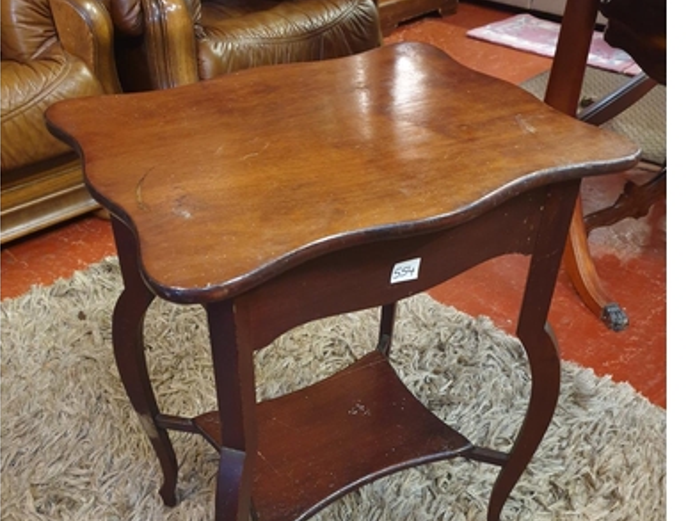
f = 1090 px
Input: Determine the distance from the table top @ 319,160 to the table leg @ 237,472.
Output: It comes to 0.41 m.
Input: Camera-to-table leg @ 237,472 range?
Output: Roughly 1.40 m.
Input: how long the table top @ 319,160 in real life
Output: Somewhere around 0.69 m.
